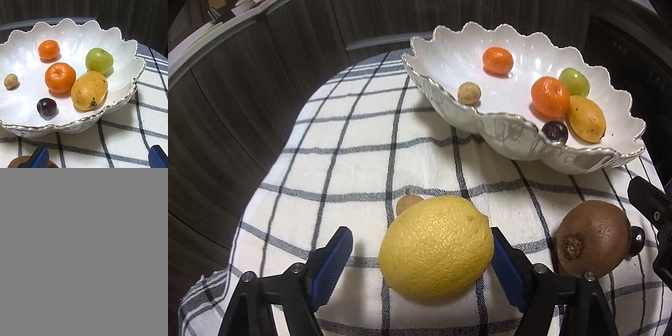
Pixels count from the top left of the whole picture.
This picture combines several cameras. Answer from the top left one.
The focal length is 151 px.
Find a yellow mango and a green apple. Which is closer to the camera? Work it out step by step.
Yellow mango: pixel (89, 90), depth ≈ 19.2 cm
Green apple: pixel (99, 60), depth ≈ 23.4 cm
Depths: 19.2 < 23.4
Closer to the camera: yellow mango
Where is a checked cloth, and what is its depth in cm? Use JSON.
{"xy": [157, 109], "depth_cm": 23.7}
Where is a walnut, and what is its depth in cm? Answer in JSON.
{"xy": [11, 81], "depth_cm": 22.3}
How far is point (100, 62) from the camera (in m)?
0.235
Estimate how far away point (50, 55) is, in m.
0.277
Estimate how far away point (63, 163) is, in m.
0.171
